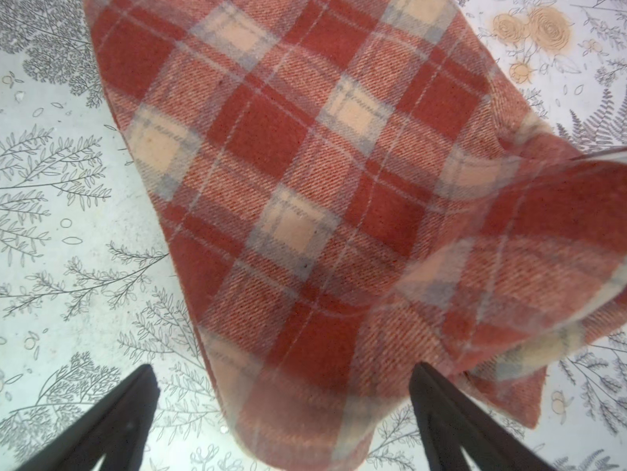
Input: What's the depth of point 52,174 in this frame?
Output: 6 in
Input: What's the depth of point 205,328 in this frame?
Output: 6 in
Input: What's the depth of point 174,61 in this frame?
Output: 7 in
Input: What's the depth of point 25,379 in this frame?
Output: 5 in
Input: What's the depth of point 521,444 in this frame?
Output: 3 in
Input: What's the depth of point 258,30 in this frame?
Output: 7 in
